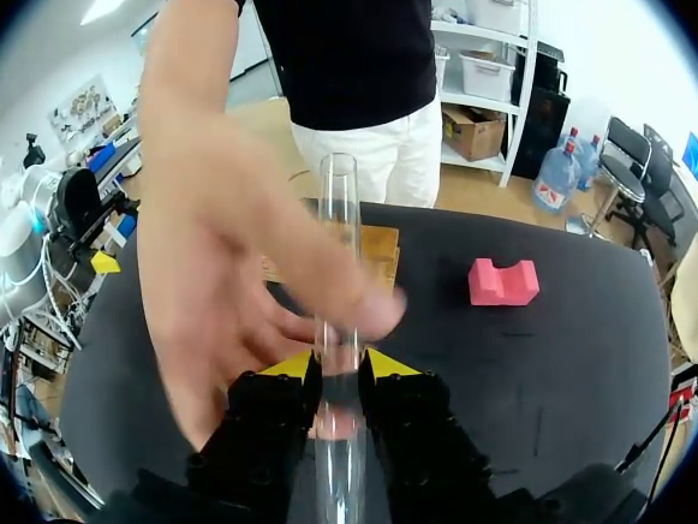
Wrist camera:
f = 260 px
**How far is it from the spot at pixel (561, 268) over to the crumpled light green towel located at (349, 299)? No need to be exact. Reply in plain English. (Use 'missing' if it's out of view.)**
missing

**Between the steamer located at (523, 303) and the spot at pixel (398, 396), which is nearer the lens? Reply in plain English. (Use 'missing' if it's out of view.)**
missing

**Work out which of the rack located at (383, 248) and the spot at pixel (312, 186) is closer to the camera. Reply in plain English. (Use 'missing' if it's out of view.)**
In the comparison between the rack located at (383, 248) and the spot at pixel (312, 186), the closer to the camera is the rack located at (383, 248).

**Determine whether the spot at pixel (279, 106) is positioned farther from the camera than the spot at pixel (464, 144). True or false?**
true

